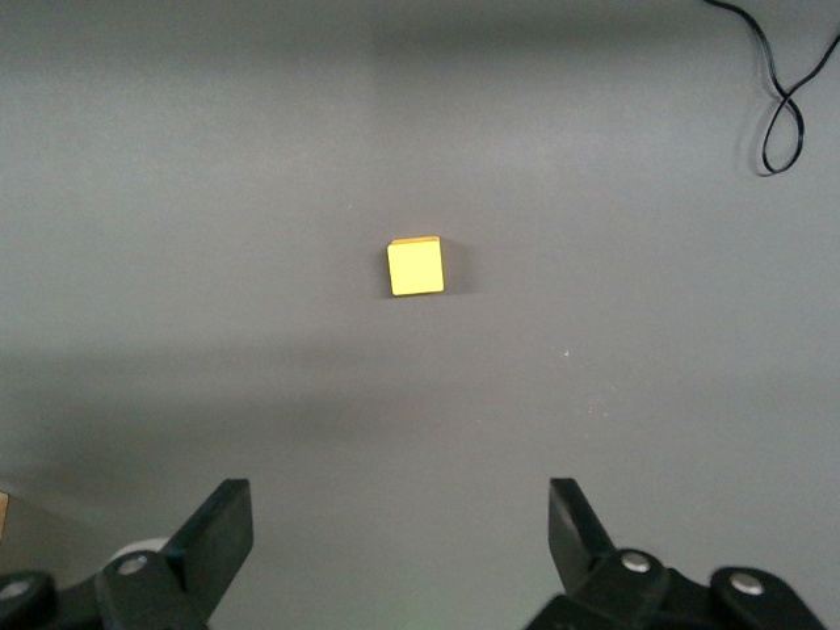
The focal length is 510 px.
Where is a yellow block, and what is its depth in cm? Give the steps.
Location: (415, 261)
Endpoints: (412, 238), (418, 293)
Span in the image = √((418 − 412)² + (293 − 238)²) = 55 px
True span ≈ 5.4 cm
Depth = focal length × true span ÷ span in the image = 510 × 5.4 ÷ 55 = 50.1 cm
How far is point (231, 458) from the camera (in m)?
0.60
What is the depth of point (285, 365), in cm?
57.6
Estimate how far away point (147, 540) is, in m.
0.63
